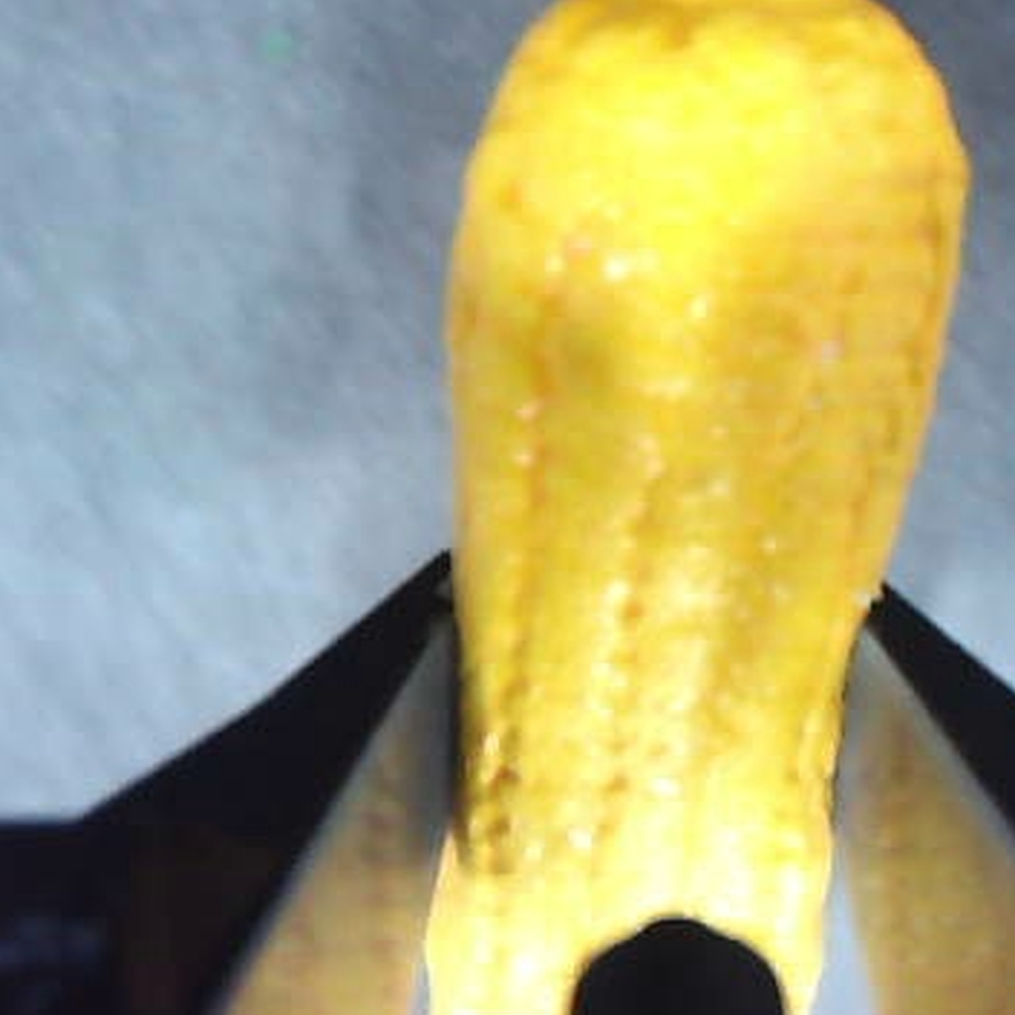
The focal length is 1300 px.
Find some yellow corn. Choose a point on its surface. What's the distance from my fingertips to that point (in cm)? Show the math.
Where the fingertips would meet: pixel (658, 587), depth ≈ 13.4 cm
Yellow corn: pixel (705, 260), depth ≈ 9.2 cm
Ahead = object depth - fingertip depth = 9.2 - 13.4 = -4.2 cm
Right of the fingertips ≈ 0.3 cm
Down from the fingertips ≈ -3.1 cm
Straight-line distance = √(ahead² + right² + down²) = √((-4.2)² + 0.3² + (-3.1)²) = 5.2 cm
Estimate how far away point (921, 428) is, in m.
0.106
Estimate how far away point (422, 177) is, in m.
0.137
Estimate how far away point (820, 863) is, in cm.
11.3
